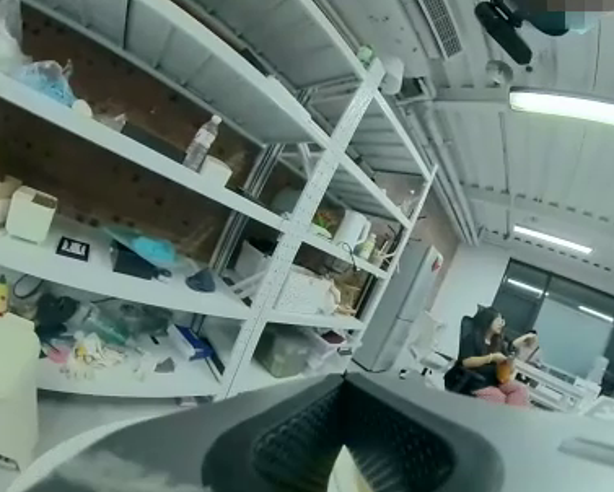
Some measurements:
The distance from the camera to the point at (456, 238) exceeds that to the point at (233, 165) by 2.98 m.
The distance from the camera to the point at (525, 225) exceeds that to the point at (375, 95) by 1.93 m.
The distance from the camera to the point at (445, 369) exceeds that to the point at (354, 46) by 0.59 m.
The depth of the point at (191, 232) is 1.39 m.
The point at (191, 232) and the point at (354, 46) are 1.74 m apart.
